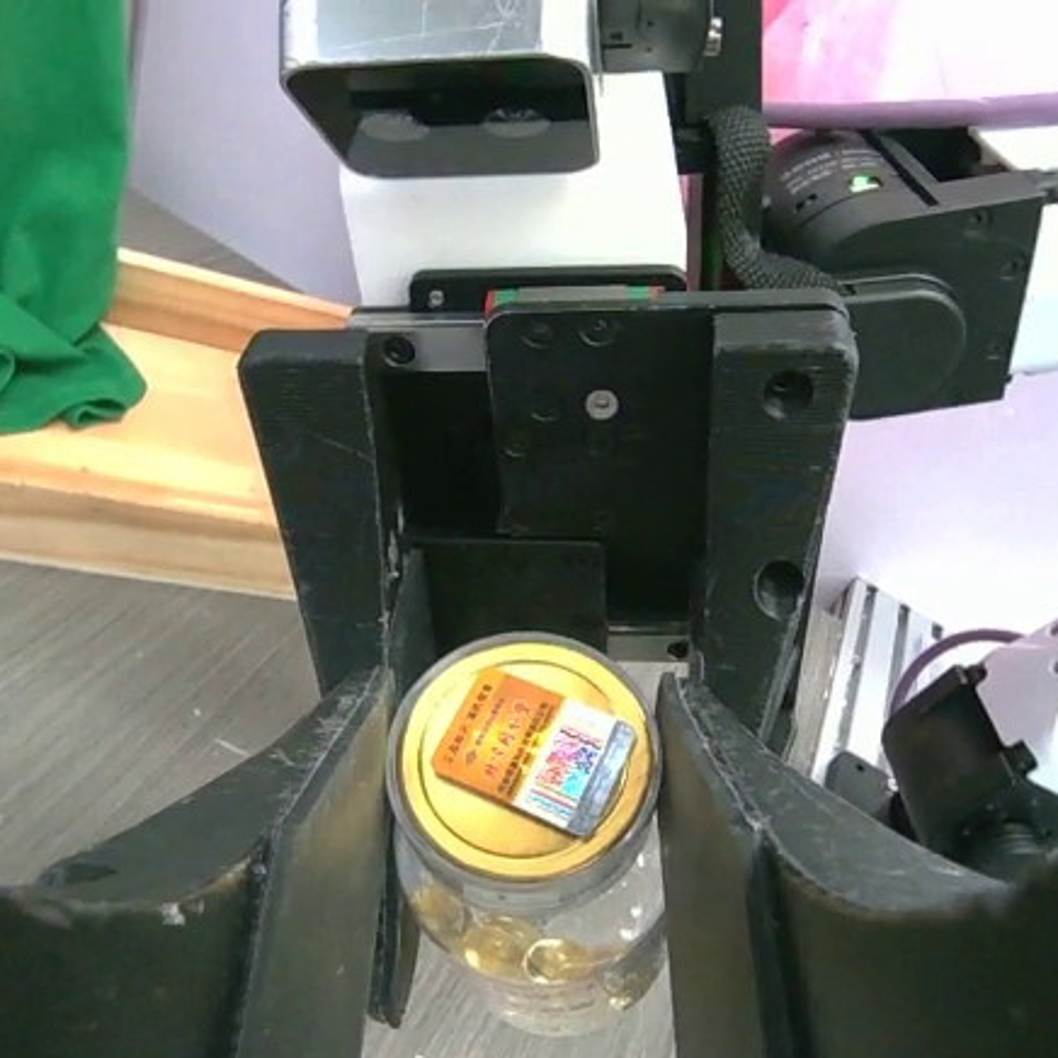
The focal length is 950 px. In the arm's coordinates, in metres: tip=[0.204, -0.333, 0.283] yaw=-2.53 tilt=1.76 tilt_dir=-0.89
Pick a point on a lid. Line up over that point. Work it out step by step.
Lid: pixel (491, 838)
Spot straight below the gripper: below the image
Error right in the image ≈ -0.004 m
Error up in the image ≈ -0.028 m, after correcting for the viewing angle (in raw pixels, the point is above the landing spot)
Image right, in the arm's axes = (cos(yaw), sin(yaw)) = (cos(-2.53), sin(-2.53)) = (-0.819, -0.574)
Image up, in the arm's axes = (-sin(yaw), cos(yaw)) = (0.574, -0.819)
Move = error right × image right + error up × image up = -0.004 × (-0.819, -0.574) + (-0.028) × (0.574, -0.819) = (-0.013, 0.025) m
Target = tip + move = (0.204, -0.333) + (-0.013, 0.025) = (0.191, -0.308) m
Distance to move = √((-0.013)² + 0.025²) = 0.028 m
Lined up to begin with (within 0.02 m)? 0.028 ≥ 0.02, so no
